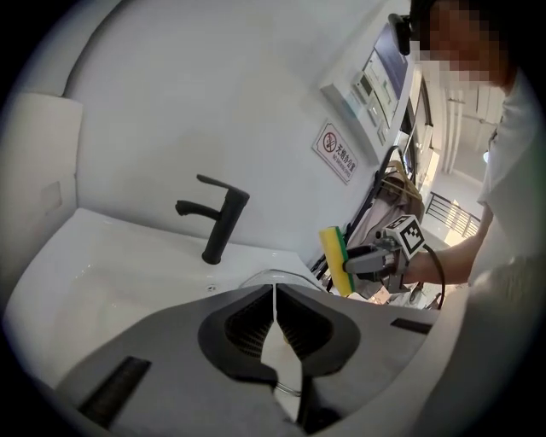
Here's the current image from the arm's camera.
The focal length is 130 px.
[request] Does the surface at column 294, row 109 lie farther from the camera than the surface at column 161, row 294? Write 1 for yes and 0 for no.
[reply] 1
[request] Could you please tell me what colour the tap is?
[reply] The tap is black.
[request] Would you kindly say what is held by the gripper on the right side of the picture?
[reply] The gripper on the right is holding a sponge.
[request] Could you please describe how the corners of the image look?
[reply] Dark, with heavy vignetting.
